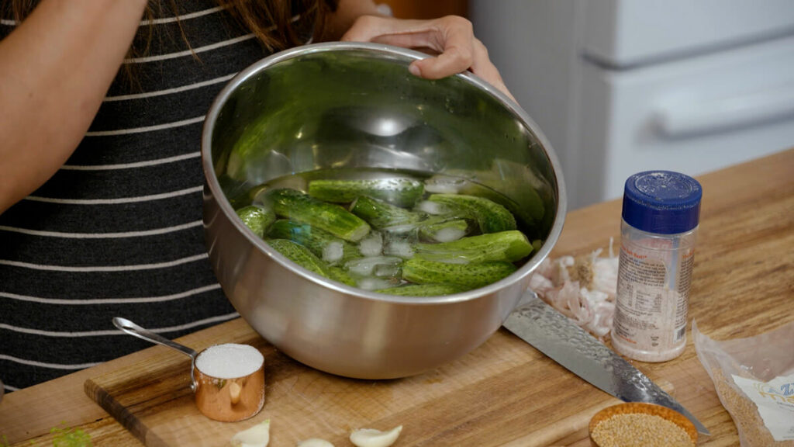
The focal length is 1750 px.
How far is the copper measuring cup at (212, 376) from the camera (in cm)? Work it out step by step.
Edges: (113, 324), (264, 356)
Real size ≈ 11.8 cm
Size in pixels = √((264 - 113)² + (356 - 324)²) = 154 px
Depth = focal length · real size / size in pixels = 1750 · 11.8 / 154 = 134.1 cm
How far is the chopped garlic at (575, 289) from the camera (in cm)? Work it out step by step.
Edges: (608, 240), (608, 338)
Real size ≈ 8.5 cm
Size in pixels = 338 - 240 = 98 px
Depth = focal length · real size / size in pixels = 1750 · 8.5 / 98 = 151.8 cm
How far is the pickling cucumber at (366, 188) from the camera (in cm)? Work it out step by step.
Edges: (307, 192), (424, 192)
Real size ≈ 10.0 cm
Size in pixels = 424 - 307 = 117 px
Depth = focal length · real size / size in pixels = 1750 · 10.0 / 117 = 149.6 cm
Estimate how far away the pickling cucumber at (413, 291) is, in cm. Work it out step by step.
Edges: (375, 291), (461, 291)
Real size ≈ 6.7 cm
Size in pixels = 461 - 375 = 86 px
Depth = focal length · real size / size in pixels = 1750 · 6.7 / 86 = 136.3 cm
